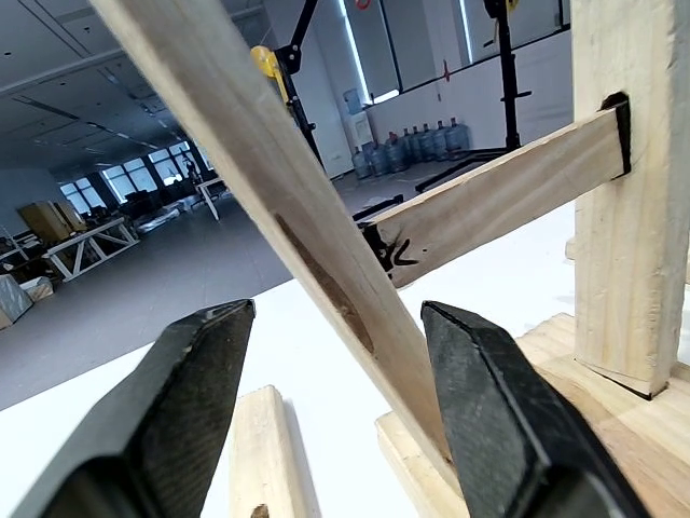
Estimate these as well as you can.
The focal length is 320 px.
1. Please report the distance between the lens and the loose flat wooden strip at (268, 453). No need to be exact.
~20 centimetres
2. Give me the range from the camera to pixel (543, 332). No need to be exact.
~21 centimetres
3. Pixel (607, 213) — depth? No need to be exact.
~14 centimetres
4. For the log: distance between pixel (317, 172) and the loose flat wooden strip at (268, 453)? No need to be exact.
~18 centimetres
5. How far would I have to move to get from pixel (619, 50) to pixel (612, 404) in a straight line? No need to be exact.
~15 centimetres
